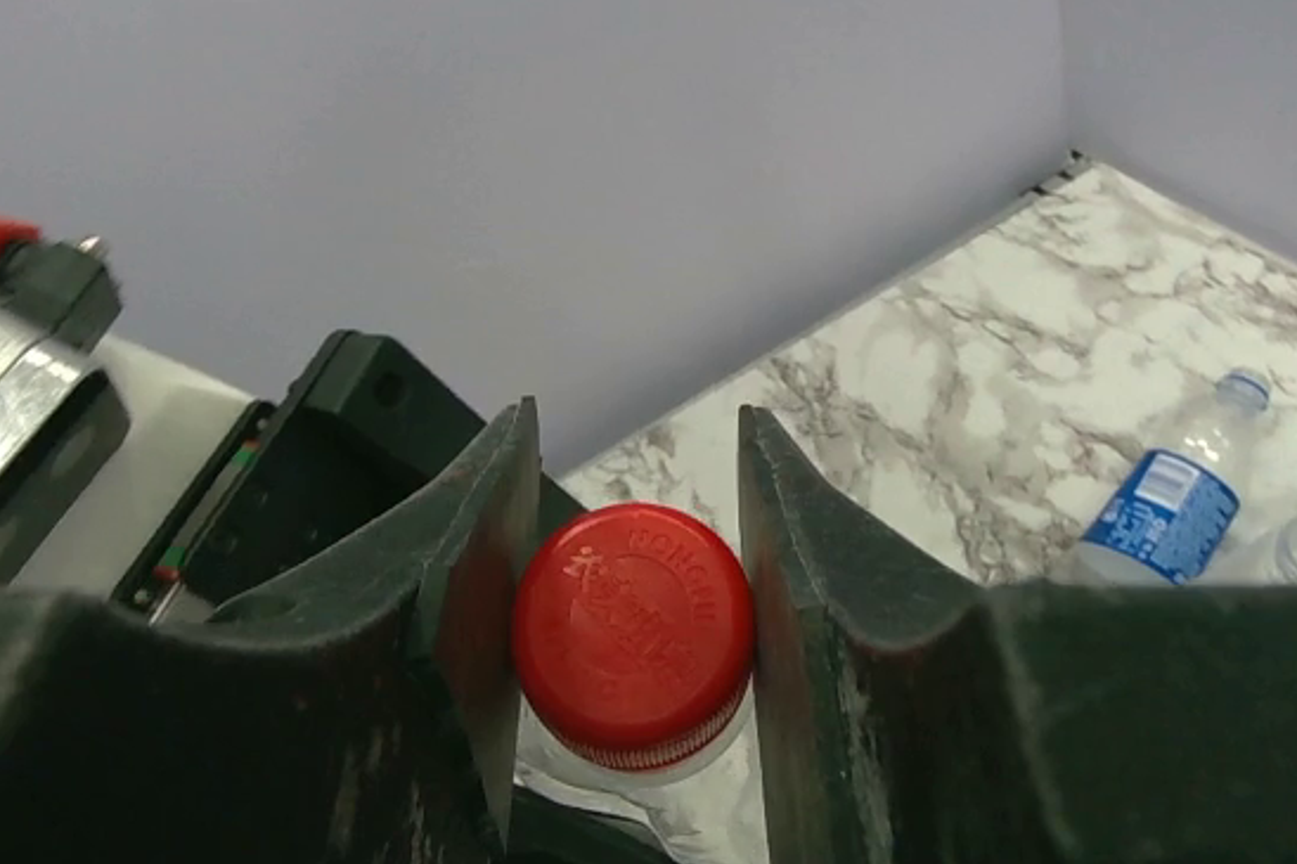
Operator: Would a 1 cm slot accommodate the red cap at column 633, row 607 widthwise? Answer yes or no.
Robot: No
